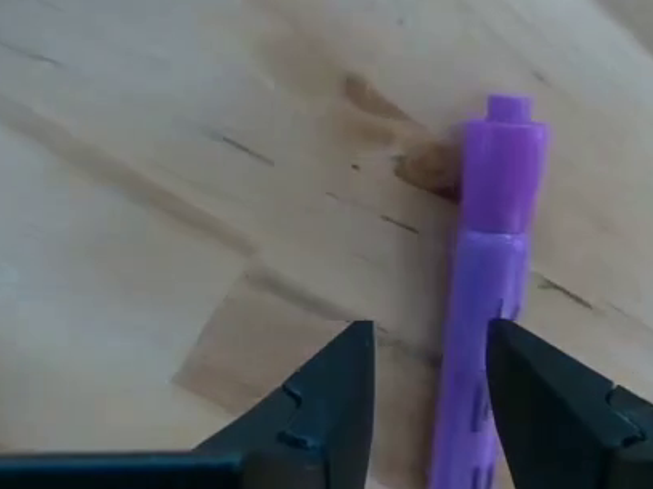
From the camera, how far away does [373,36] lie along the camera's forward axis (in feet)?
0.38

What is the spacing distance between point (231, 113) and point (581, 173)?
0.288 feet

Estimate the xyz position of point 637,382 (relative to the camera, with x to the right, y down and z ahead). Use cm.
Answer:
(9.6, 4.3, 14.9)

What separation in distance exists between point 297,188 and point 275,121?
0.02 metres

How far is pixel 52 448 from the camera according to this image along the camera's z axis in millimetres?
142

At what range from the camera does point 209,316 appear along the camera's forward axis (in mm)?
134

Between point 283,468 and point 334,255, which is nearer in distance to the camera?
point 283,468

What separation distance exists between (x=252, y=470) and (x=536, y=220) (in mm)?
114

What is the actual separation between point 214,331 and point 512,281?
0.07 m

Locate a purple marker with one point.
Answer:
(475, 361)

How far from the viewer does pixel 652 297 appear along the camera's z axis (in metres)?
0.14

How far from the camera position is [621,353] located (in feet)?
0.48

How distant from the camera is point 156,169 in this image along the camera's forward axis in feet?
0.40

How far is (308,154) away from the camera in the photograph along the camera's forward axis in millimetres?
123

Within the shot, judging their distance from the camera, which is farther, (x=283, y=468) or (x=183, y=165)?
(x=183, y=165)

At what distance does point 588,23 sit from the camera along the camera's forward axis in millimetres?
117

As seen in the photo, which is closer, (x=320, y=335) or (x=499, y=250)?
(x=499, y=250)

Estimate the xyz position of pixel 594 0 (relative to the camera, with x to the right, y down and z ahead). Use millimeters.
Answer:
(63, -57, 116)
